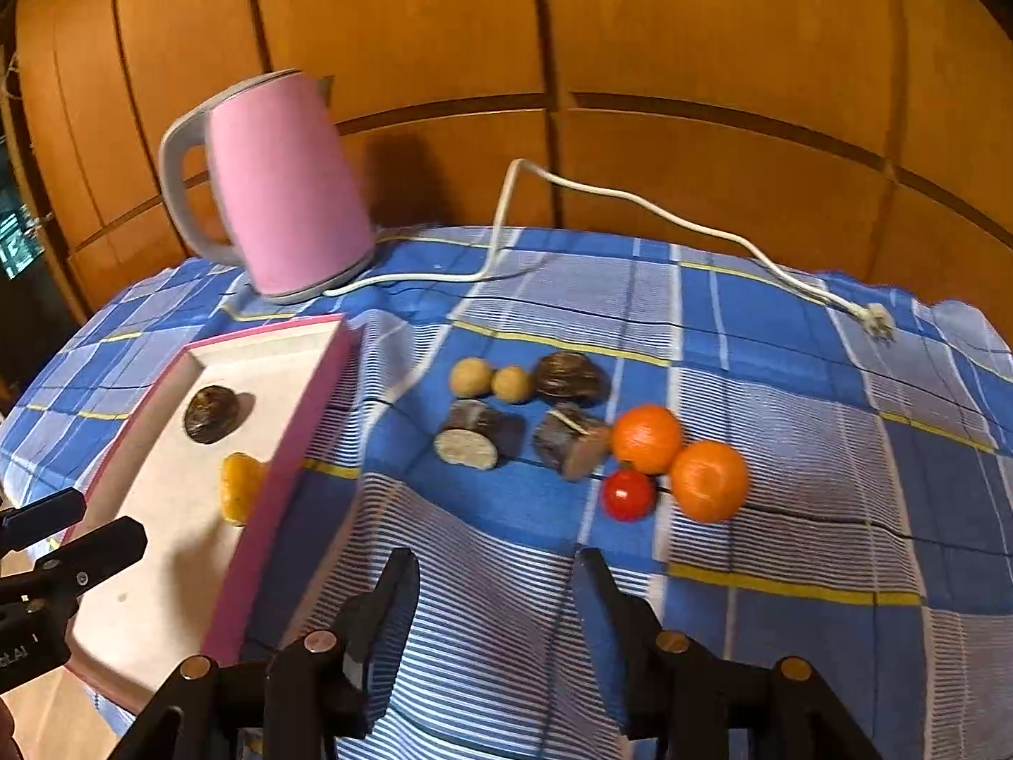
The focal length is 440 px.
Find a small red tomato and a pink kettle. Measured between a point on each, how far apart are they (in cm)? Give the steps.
Small red tomato: pixel (628, 492), depth: about 20.1 cm
Pink kettle: pixel (286, 196), depth: about 32.7 cm
Difference in the image plane: about 36.5 cm
Depth difference = 32.7 - 20.1 = 12.6 cm
Straight-line distance = sqrt(difference in the image plane^2 + depth difference^2) = sqrt(36.5^2 + 12.6^2) = 38.6 cm
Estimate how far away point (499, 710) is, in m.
0.129
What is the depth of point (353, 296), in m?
0.382
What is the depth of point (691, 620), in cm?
17.1
